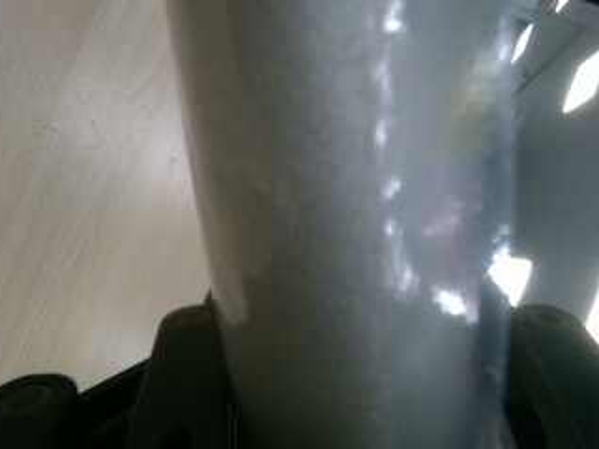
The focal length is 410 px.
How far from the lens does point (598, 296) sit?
1.720 m

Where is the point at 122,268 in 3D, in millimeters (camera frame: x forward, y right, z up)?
(333, -144, -36)

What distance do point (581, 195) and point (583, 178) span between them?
0.296ft

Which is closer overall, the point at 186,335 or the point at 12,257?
the point at 186,335

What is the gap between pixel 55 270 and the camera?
0.830ft

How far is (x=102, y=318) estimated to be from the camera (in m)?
0.329

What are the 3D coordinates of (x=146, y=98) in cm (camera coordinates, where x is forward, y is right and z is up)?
(28.2, -10.5, 8.7)

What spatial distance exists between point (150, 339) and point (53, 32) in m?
0.341

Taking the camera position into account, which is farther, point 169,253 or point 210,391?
point 169,253

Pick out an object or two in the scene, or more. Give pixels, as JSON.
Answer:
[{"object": "bag", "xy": [352, 232]}]

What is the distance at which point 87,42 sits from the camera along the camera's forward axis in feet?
0.697

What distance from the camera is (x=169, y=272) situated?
0.432m

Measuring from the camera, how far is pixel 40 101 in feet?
0.649

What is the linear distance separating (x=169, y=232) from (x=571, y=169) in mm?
2309

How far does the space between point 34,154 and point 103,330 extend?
0.182 metres

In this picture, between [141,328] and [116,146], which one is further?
[141,328]

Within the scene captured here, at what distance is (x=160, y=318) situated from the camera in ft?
1.482

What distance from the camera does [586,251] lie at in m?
1.851
